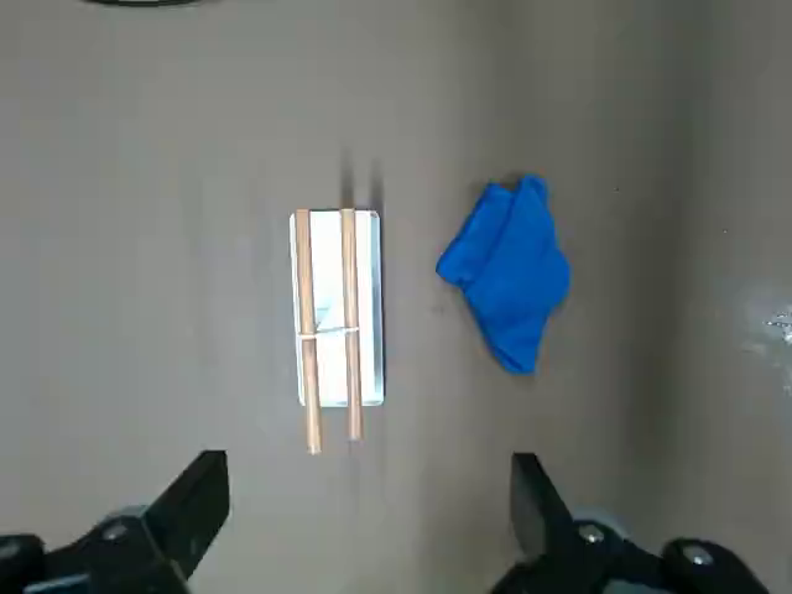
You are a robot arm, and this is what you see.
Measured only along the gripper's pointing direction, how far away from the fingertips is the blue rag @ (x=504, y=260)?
426mm
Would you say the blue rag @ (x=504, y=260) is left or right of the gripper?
right
